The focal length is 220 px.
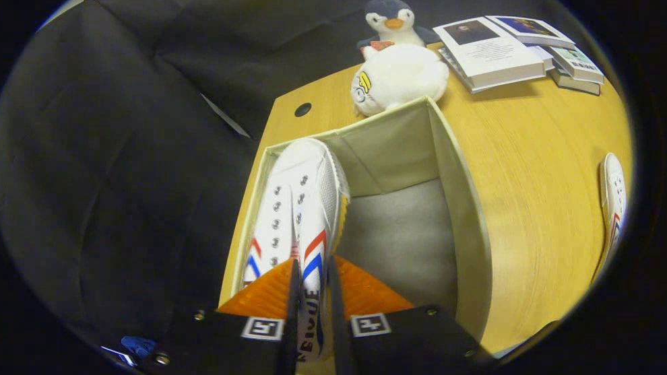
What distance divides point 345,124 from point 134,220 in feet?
2.491

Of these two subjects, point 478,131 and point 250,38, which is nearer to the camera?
point 478,131

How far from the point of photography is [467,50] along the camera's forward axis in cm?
29.0

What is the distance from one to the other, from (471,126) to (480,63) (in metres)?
0.138

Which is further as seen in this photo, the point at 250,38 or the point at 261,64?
the point at 261,64

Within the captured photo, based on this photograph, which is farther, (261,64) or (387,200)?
(261,64)

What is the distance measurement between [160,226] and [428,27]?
1181 mm

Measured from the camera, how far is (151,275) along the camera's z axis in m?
0.536

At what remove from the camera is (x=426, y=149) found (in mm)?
240

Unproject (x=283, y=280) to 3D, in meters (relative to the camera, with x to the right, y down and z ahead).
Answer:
(-0.026, 0.059, 0.110)

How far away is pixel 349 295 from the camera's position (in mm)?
95

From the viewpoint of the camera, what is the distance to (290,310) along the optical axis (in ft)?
0.273

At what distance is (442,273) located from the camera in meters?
0.253

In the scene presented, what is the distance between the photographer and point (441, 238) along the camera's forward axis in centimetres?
27.5

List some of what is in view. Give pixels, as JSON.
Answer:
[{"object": "open storage box", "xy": [466, 207]}, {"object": "counter", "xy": [533, 153]}]

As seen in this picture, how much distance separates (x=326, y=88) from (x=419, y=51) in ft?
1.097

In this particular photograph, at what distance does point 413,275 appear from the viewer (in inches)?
10.78

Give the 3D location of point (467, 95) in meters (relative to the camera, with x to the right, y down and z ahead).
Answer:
(0.265, -0.195, 0.334)
